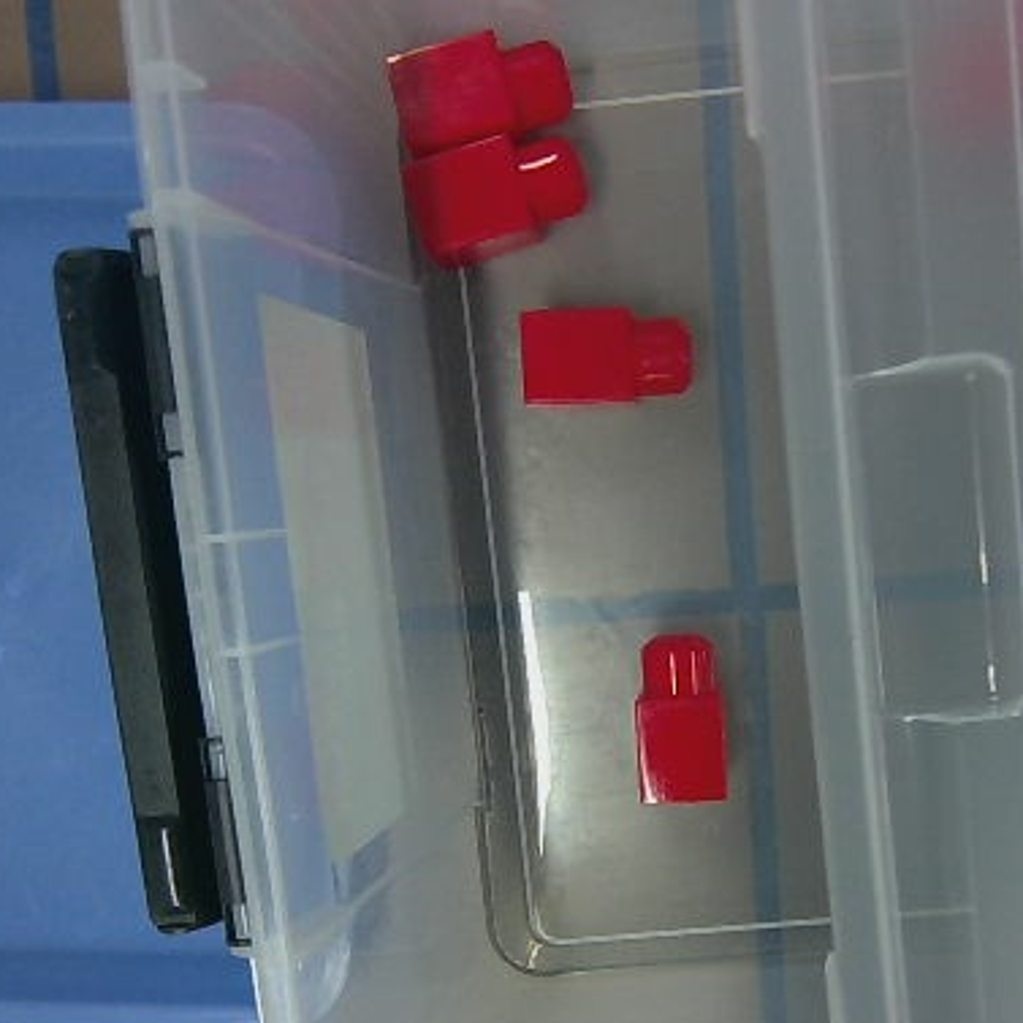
Could you tell me whether the red block at (677,717) would fit into a gap 60 millimetres wide?
Answer: Yes
How long is the red block at (677,717), as best you can tell? Reply in plain English.
Answer: In real life, the red block at (677,717) is about 58 millimetres long.
